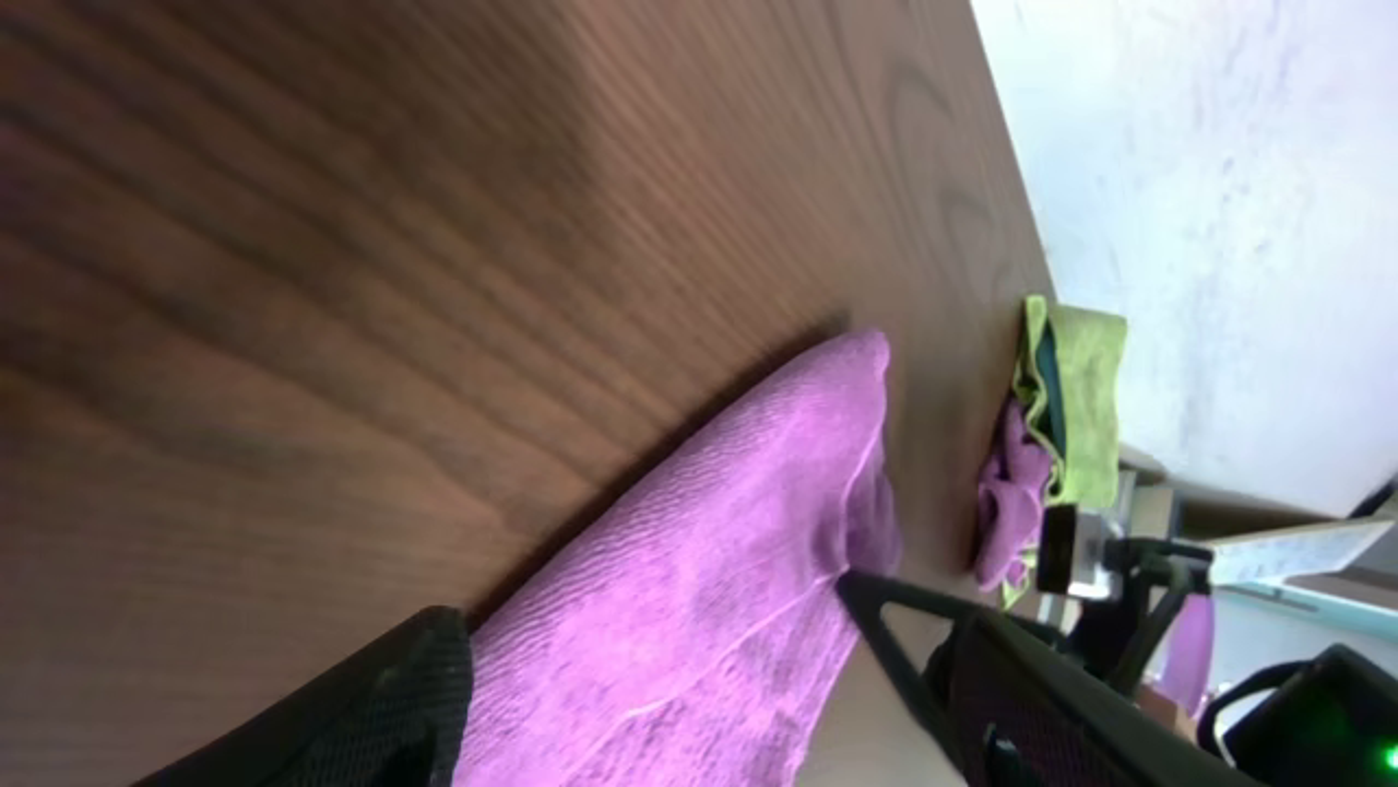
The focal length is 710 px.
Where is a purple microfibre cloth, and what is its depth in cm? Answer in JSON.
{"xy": [1016, 471], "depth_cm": 56.6}
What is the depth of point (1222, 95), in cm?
46.1
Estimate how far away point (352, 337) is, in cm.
14.8
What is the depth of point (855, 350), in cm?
31.5
